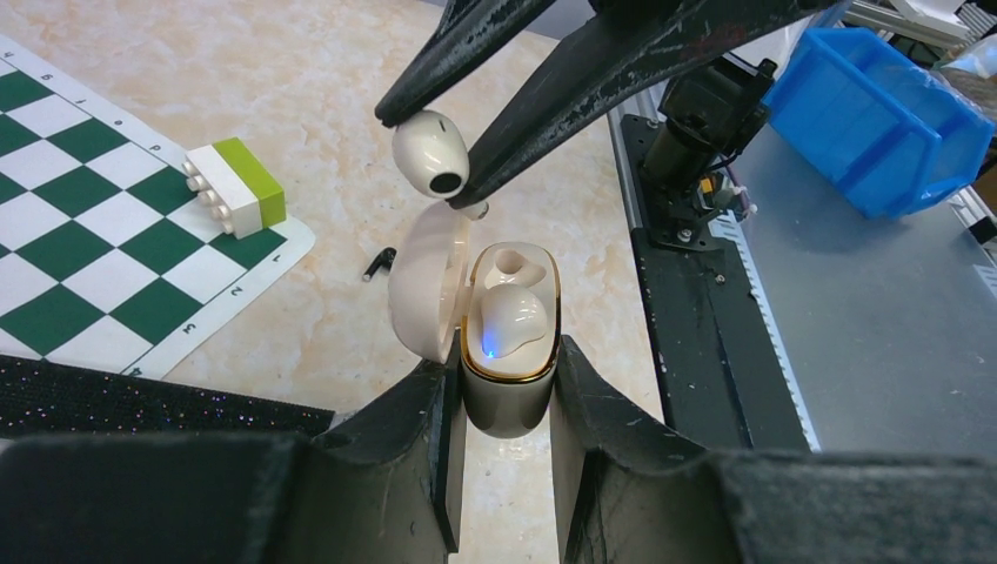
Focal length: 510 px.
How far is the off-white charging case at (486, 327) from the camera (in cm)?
11.1
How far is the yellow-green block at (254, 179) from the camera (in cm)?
37.3
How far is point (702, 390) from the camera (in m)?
0.40
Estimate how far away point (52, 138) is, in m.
0.37
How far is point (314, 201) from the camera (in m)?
0.41
